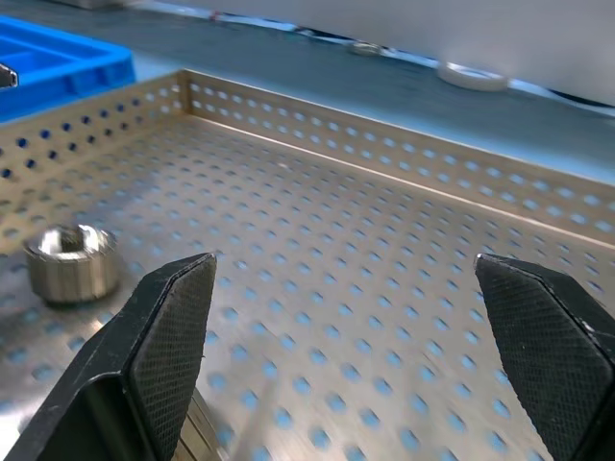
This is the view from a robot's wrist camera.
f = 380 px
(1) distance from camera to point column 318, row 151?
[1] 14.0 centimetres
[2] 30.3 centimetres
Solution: 2
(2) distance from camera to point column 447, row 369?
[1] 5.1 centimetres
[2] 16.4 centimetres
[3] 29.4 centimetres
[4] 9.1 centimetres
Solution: 2
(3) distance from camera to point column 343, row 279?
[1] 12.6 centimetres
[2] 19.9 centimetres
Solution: 2
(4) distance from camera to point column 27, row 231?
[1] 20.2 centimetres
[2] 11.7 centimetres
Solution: 1
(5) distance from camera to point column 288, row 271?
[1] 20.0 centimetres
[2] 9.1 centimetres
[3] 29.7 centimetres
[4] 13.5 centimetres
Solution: 1
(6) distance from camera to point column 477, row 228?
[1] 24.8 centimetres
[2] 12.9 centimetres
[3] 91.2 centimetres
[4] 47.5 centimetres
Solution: 1
